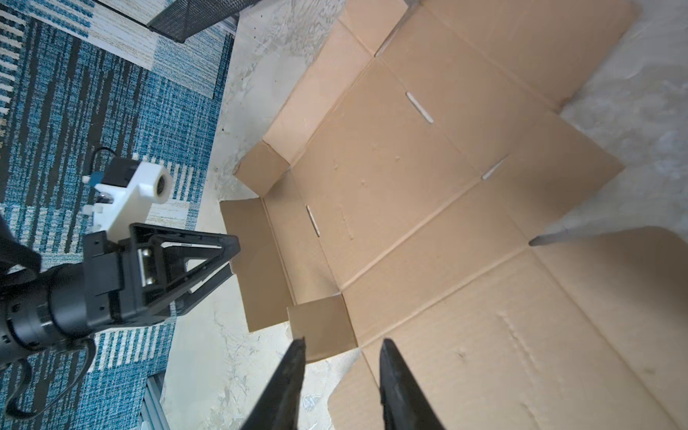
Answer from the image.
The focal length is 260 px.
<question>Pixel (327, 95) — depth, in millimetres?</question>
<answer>approx. 278 millimetres</answer>
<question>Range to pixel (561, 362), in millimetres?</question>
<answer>approx. 143 millimetres</answer>
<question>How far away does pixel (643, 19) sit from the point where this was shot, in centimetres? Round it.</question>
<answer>approx. 14 centimetres</answer>
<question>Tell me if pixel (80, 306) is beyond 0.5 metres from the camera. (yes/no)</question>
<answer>no</answer>
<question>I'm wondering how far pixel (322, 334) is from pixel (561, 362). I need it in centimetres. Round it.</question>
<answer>approx. 15 centimetres</answer>
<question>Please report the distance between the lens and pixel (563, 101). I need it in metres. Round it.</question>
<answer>approx. 0.15 metres</answer>
